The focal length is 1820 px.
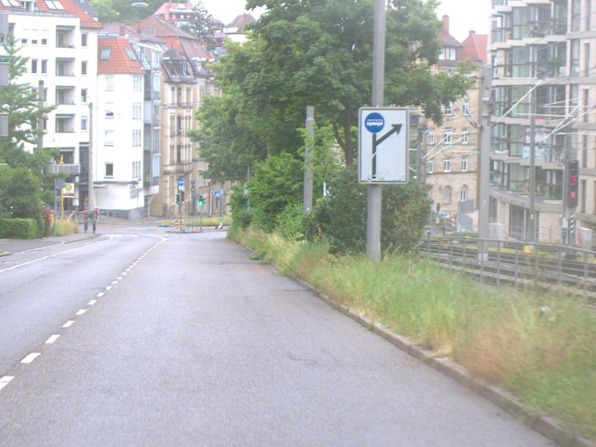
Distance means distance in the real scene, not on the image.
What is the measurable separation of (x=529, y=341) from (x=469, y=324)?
3.57 m

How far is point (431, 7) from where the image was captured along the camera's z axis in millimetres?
42095

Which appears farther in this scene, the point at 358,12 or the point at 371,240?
the point at 358,12

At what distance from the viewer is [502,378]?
16183 millimetres

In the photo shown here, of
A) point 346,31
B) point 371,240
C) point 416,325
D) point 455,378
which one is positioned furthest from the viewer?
point 346,31

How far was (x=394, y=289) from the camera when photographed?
27.5m

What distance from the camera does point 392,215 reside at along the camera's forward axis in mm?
36267

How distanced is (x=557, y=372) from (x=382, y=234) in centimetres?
2194

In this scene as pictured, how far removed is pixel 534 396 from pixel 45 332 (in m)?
9.62

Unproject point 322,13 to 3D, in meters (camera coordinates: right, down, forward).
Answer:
(0.55, -4.65, 40.70)

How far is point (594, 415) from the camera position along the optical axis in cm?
1281

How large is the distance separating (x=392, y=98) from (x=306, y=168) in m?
26.7

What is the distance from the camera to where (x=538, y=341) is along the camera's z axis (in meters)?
15.7

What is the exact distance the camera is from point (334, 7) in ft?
133

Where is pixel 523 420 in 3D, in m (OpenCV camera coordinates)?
(1.73, 1.50, 13.96)

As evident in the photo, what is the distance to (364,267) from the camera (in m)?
35.2

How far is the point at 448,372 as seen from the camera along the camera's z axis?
18203 mm

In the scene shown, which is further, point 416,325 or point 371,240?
point 371,240

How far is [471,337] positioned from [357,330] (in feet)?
17.1

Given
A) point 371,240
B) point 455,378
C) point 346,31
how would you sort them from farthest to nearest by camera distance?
point 346,31 > point 371,240 > point 455,378

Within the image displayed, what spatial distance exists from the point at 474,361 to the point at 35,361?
4444 millimetres

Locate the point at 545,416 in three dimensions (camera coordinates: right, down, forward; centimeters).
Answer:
(184, 142, 1357)
